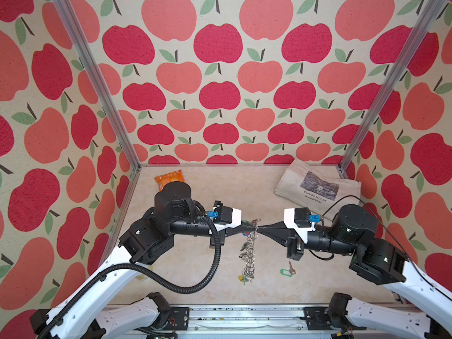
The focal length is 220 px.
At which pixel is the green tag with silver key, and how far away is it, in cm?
(289, 272), 85.0 cm
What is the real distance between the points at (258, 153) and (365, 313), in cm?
85.1
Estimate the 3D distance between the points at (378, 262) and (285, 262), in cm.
49.7
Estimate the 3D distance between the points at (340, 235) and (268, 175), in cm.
79.2
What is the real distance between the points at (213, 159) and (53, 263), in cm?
83.8
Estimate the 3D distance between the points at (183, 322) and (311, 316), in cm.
44.3
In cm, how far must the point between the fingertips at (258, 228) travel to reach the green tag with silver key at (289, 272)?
44.7
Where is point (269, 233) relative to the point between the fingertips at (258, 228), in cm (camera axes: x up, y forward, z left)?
-1.2, -0.1, -2.6
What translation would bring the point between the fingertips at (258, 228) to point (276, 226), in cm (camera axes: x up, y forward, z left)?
1.0, -2.6, -3.8
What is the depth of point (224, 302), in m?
0.787
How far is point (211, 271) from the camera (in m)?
0.333
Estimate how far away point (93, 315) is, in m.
0.410
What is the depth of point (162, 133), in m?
1.132
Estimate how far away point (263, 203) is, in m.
1.081
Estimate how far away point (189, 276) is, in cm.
85.3
